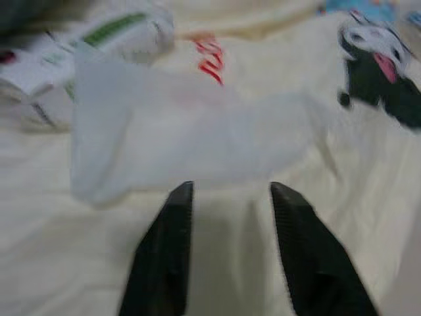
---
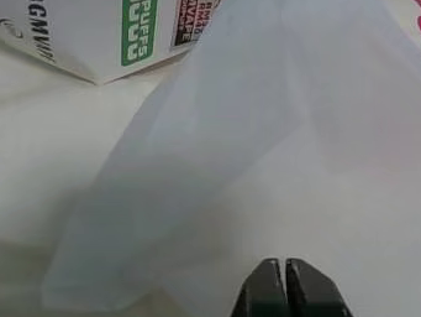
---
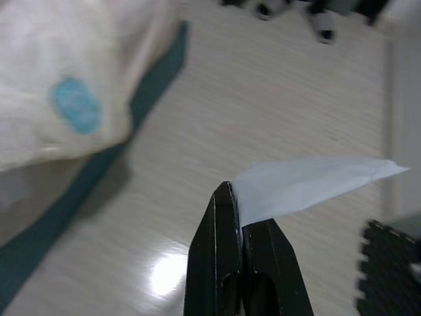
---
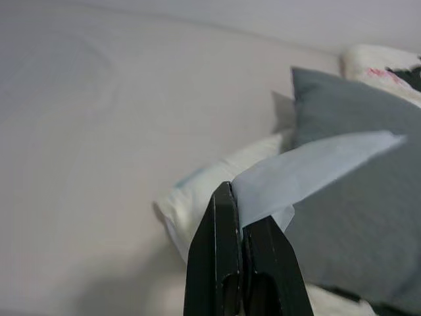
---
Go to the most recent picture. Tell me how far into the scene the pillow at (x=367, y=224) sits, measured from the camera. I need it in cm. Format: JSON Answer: {"value_cm": 25.9}
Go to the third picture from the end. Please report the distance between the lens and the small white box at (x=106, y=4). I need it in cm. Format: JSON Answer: {"value_cm": 12.4}
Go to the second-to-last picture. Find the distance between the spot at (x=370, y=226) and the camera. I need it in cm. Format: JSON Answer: {"value_cm": 87.8}
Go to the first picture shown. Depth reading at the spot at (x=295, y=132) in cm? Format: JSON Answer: {"value_cm": 20.2}
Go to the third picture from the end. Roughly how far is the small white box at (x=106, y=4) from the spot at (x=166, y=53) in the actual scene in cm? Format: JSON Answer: {"value_cm": 2.0}
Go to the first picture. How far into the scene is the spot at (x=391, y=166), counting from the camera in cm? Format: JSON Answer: {"value_cm": 23.7}
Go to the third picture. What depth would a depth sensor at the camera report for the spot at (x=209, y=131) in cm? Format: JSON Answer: {"value_cm": 93.6}
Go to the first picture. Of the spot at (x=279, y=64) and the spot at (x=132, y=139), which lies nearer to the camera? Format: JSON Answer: {"value": "spot at (x=132, y=139)"}
